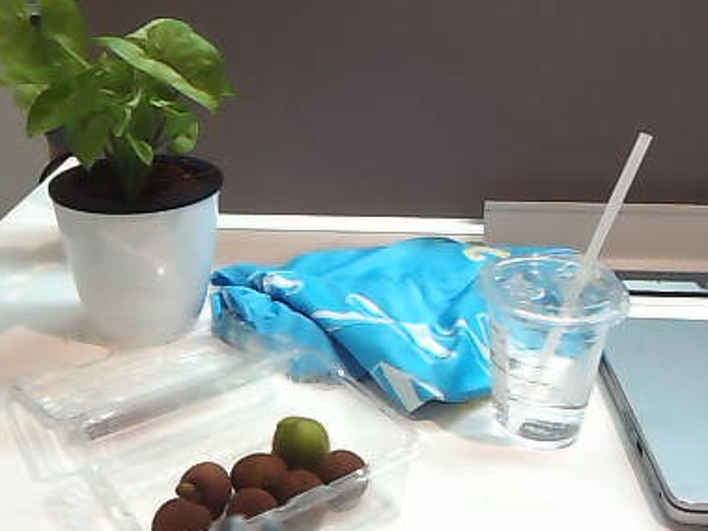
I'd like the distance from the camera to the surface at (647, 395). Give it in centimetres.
59.5cm or so.

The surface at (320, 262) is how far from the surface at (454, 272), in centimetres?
I get 11.9cm.

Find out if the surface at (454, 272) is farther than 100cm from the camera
No.

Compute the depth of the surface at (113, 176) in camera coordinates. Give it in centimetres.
It's roughly 65.8cm from the lens.

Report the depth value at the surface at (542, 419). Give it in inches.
Its depth is about 22.2in.

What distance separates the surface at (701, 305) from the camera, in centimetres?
76.6cm.

